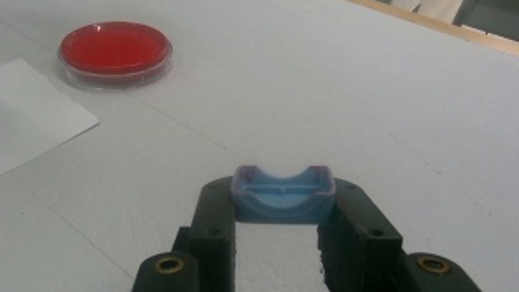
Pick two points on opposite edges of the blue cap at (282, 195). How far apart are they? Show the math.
Physical size ≈ 2.2 cm
Opposite edges: (232, 195), (334, 195)
Apparent size = 334 - 232 = 102 px
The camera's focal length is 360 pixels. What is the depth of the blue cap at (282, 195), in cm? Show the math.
Depth = focal length * physical size / apparent size = 360 * 2.2 / 102 = 7.8 cm
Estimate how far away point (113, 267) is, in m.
0.154
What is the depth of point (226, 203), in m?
0.081
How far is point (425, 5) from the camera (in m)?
2.108
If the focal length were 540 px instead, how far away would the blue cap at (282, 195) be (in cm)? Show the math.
Depth = focal length * physical size / apparent size = 540 * 2.2 / 102 = 11.6 cm
